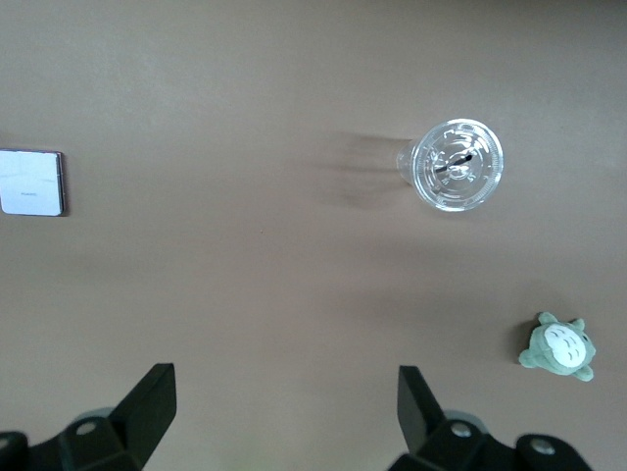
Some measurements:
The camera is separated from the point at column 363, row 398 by 24.5 inches.
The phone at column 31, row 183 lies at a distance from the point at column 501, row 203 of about 25.8 inches.
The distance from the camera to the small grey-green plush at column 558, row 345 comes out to 21.7 inches.
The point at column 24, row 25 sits 18.7 inches from the camera.
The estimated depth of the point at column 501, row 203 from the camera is 22.0 inches.
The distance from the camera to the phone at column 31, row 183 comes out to 19.7 inches.
